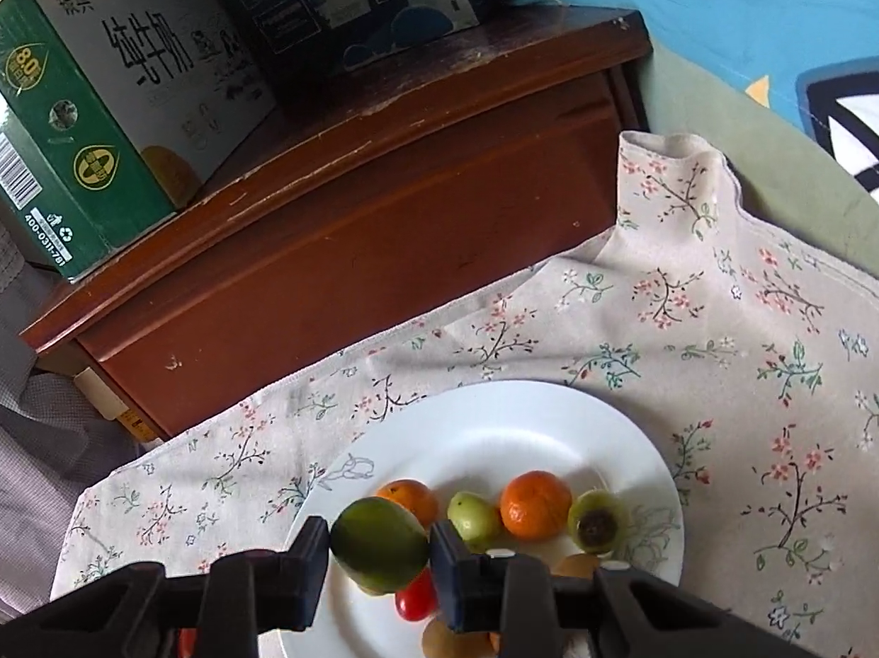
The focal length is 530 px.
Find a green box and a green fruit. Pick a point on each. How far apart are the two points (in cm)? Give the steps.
Green box: pixel (101, 91), depth ≈ 24.3 cm
Green fruit: pixel (381, 545), depth ≈ 13.6 cm
Gap in the image plane ≈ 27.9 cm
Depth gap = 24.3 - 13.6 = 10.7 cm
Straight-line distance = √(gap in the image plane² + depth gap²) = √(27.9² + 10.7²) = 29.9 cm
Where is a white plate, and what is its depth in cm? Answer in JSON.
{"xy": [475, 436], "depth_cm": 29.2}
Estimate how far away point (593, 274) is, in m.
0.322
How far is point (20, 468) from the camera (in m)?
0.516
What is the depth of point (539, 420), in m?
0.274
